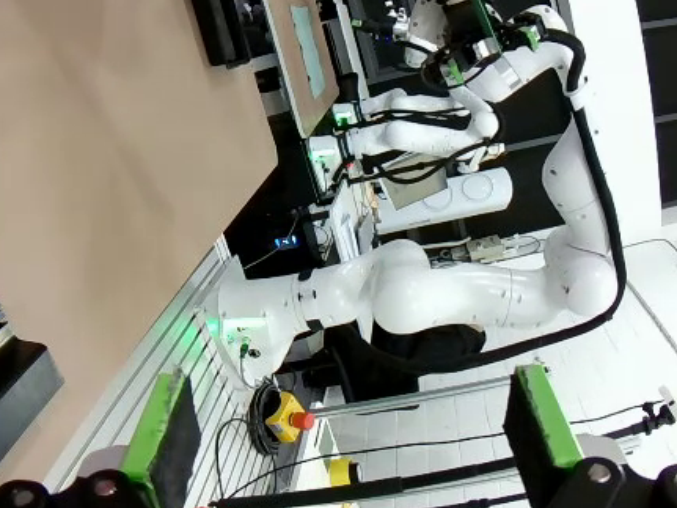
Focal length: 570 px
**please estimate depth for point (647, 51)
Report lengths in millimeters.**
4284 mm

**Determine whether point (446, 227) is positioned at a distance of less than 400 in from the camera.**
yes

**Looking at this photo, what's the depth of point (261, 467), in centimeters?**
107.3 cm

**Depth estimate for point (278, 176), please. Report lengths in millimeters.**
2049 mm

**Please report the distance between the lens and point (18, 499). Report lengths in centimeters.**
8.8 cm

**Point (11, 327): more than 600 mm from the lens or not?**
no

